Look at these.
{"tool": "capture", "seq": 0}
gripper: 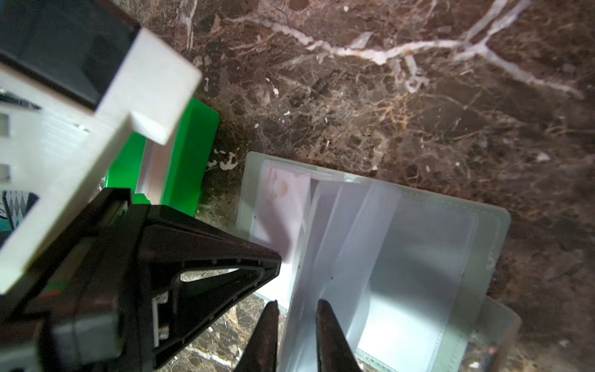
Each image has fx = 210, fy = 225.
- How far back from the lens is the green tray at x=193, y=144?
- Relative to the camera, the green tray at x=193, y=144 sits at a depth of 17.3 cm.
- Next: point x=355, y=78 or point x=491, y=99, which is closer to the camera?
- Depth-wise, of point x=355, y=78 and point x=491, y=99, the nearer is point x=491, y=99.
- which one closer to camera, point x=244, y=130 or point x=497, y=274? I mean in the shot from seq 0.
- Of point x=244, y=130 and point x=497, y=274, the lower depth value goes to point x=497, y=274.
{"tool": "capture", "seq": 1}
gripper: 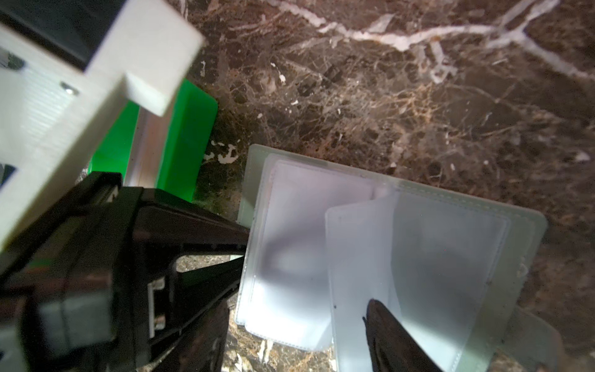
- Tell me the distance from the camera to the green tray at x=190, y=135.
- The camera depth at the green tray at x=190, y=135 is 15.7 cm.
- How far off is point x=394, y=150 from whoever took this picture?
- Judging by eye, point x=394, y=150 is 12.0 cm from the camera.
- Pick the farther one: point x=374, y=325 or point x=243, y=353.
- Given point x=374, y=325 and point x=243, y=353, the farther one from the lens is point x=243, y=353.
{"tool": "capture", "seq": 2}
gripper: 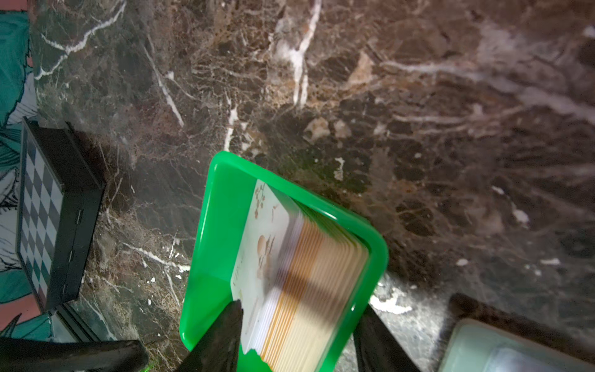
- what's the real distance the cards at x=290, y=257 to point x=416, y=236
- Measured point to point, the cards at x=290, y=257 and point x=416, y=236 are 6.6 cm apart.
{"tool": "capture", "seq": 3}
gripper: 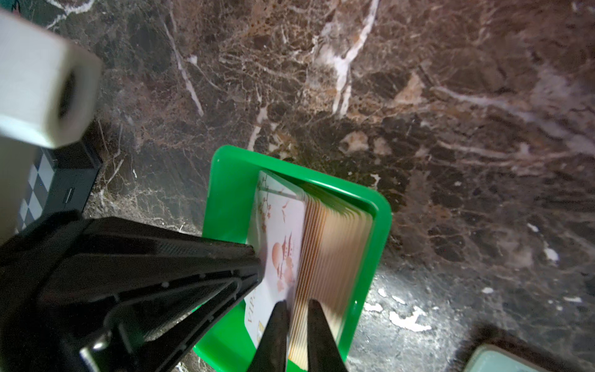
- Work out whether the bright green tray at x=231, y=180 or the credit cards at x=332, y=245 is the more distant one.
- As for the bright green tray at x=231, y=180 and the credit cards at x=332, y=245, the farther away is the bright green tray.
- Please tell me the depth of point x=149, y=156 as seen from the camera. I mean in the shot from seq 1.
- The photo places point x=149, y=156 at a depth of 15.8 cm.
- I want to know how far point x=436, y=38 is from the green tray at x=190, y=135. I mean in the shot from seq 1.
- The real-world distance between point x=436, y=38 and the green tray at x=190, y=135 is approximately 16.4 cm.
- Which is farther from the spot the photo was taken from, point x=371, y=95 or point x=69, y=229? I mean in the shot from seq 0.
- Checking point x=371, y=95 against point x=69, y=229, the farther from the camera turns out to be point x=371, y=95.
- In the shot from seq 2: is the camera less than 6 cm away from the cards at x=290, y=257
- no
